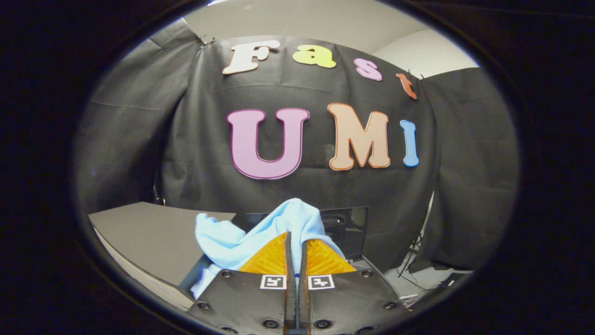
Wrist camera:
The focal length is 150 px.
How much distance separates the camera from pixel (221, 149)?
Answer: 524 mm
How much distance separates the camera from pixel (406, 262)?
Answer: 878 mm
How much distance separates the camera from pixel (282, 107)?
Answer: 524 mm
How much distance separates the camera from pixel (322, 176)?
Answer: 582 mm
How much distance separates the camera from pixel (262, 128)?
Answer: 528 mm
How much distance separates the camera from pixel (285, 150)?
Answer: 546 mm
